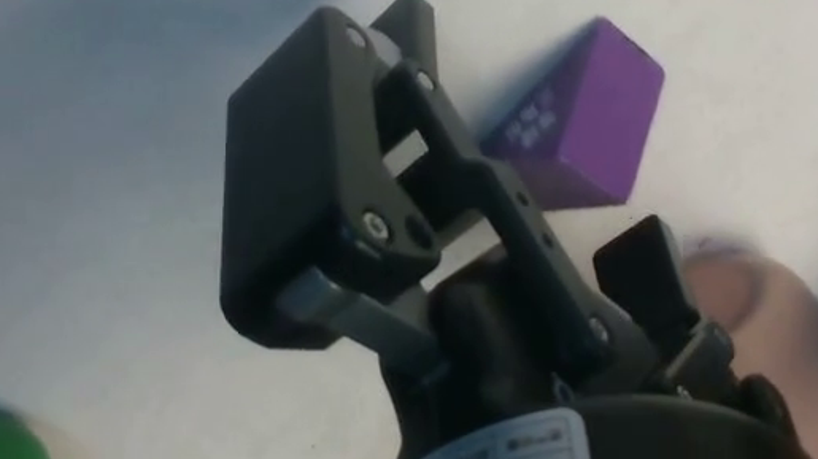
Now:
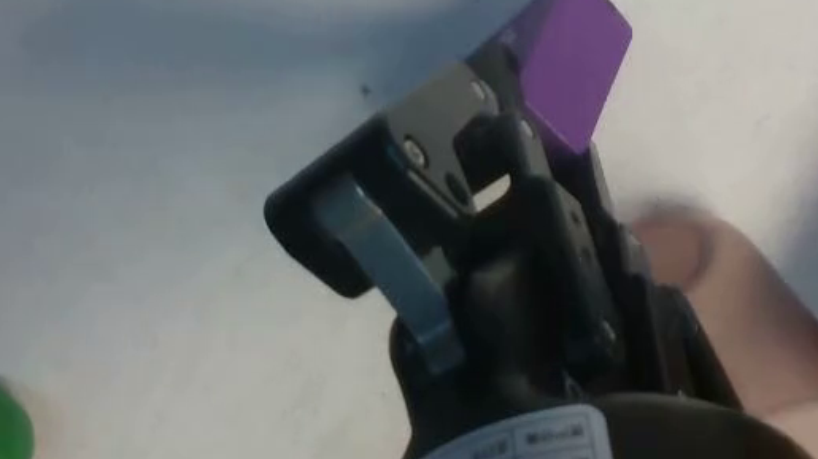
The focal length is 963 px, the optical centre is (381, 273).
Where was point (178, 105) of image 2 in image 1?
[208, 138]
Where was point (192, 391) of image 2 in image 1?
[216, 428]
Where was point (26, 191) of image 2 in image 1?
[48, 225]
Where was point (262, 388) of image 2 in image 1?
[288, 426]
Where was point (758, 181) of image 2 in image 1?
[810, 219]
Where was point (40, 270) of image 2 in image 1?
[61, 306]
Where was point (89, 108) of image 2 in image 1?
[115, 141]
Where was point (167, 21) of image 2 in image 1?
[198, 52]
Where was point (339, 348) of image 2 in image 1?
[368, 386]
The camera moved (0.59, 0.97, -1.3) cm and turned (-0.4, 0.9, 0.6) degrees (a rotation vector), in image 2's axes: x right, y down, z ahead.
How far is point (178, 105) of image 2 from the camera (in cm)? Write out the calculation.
In image 1: (208, 138)
Lens distortion: small
Without the rotation = (208, 138) rotated by (0.4, -0.9, -0.6) degrees = (191, 133)
Disparity in y = 133 − 105 = 28 px
Pixels from centre = 133 − 273 = -140 px
Depth = (focal length × move down − pixels from centre × move ahead) ÷ disparity = (963 × 0.97 − (-140) × (-1.3)) ÷ 28 = (934.11 − 182) ÷ 28 = 752.11 ÷ 28 = 26.9 cm
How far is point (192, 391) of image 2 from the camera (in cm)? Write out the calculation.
In image 1: (216, 428)
Lens distortion: small
Without the rotation = (216, 428) rotated by (0.4, -0.9, -0.6) degrees = (202, 423)
Disparity in y = 423 − 391 = 32 px
Pixels from centre = 423 − 273 = 150 px
Depth = (focal length × move down − pixels from centre × move ahead) ÷ disparity = (963 × 0.97 − 150 × (-1.3)) ÷ 32 = (934.11 − (-195)) ÷ 32 = 1129.11 ÷ 32 = 35.3 cm
